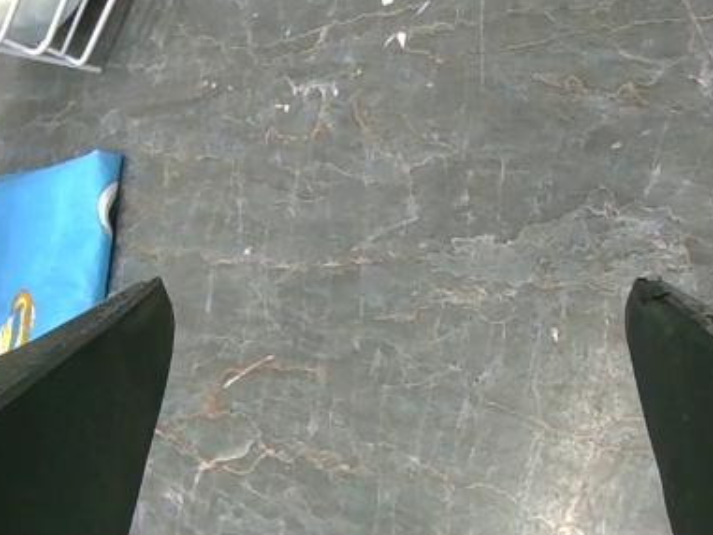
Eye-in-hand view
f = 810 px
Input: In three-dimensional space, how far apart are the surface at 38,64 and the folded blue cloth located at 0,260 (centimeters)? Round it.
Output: 14 centimetres.
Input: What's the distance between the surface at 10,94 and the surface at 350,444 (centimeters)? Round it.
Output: 39 centimetres.
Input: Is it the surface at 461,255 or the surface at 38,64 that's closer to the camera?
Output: The surface at 461,255.
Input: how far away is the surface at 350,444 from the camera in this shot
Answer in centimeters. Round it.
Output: 35 centimetres.
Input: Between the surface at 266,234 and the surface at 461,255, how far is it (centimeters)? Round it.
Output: 11 centimetres.
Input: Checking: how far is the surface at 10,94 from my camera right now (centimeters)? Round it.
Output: 58 centimetres.
